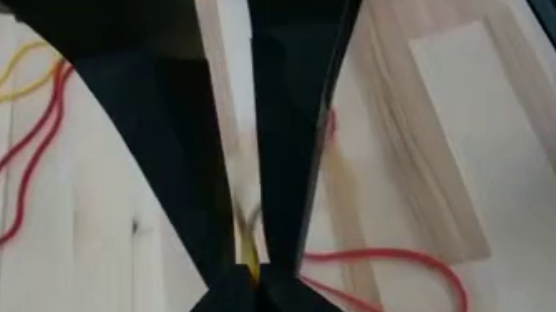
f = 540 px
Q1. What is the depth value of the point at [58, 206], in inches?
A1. ~10.3 inches

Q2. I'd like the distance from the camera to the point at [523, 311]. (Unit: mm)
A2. ~196 millimeters

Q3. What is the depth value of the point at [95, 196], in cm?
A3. ~26.1 centimeters

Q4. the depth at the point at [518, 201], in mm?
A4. ~217 millimeters

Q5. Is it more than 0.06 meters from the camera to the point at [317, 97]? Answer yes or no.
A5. Yes

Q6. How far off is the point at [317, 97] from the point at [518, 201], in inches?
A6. ~5.8 inches

